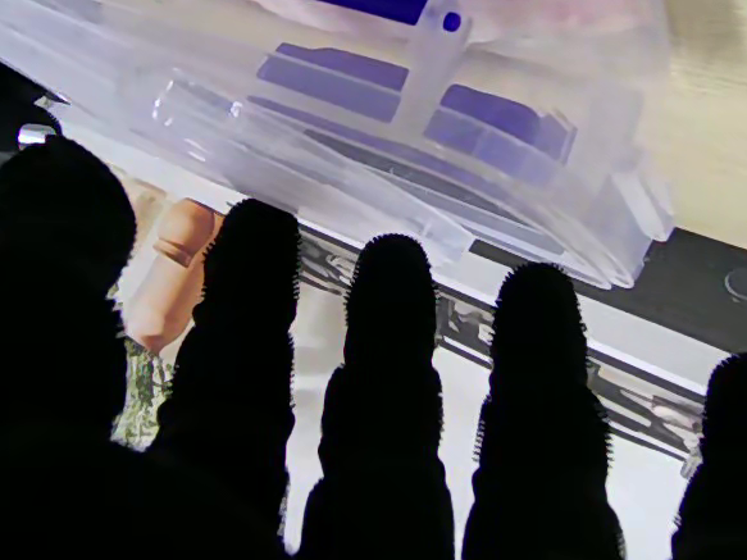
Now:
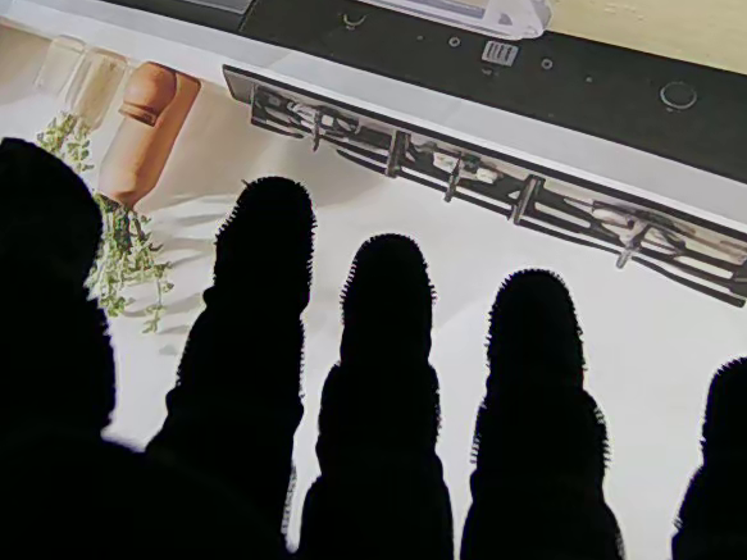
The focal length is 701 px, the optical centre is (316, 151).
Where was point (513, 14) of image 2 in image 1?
[605, 277]
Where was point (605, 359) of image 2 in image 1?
out of view
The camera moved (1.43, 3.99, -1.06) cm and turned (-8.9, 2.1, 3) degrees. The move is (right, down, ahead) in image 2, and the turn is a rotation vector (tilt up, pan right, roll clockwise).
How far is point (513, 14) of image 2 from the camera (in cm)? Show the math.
Same point in image 1: (605, 277)
Lens distortion: small
With the camera's turn undone = (605, 277) rotated by (8.9, -2.1, -3) degrees = (575, 152)
Shift in y = 152 − 14 = 138 px
Pixels from centre = 152 − 151 = 1 px
Depth = (focal length × move down − pixels from centre × move ahead) / shift = (701 × 3.99 − 1 × (-1.06)) / 138 = (2796.99 − (-1.06)) / 138 = 2798.05 / 138 = 20.3 cm
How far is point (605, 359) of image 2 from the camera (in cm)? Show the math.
Same point in image 1: out of view, so can't triangulate
Depth ≈ 46.7 cm
